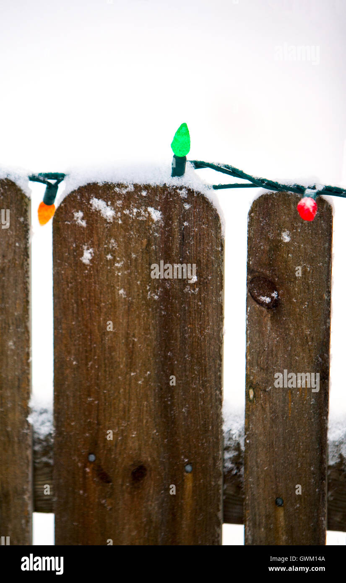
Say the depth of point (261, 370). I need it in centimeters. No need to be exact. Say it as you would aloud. thirty-four centimetres
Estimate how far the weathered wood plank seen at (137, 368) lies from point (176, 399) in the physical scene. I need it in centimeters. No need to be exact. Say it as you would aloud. four centimetres
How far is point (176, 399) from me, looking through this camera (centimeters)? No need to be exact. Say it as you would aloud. thirty-four centimetres
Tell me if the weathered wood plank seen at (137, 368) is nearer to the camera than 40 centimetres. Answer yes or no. yes
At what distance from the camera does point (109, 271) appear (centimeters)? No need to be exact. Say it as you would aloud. thirty-four centimetres
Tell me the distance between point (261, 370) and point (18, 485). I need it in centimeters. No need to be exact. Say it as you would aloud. twenty-three centimetres
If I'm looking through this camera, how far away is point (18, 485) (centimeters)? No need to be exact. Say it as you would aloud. thirty-six centimetres
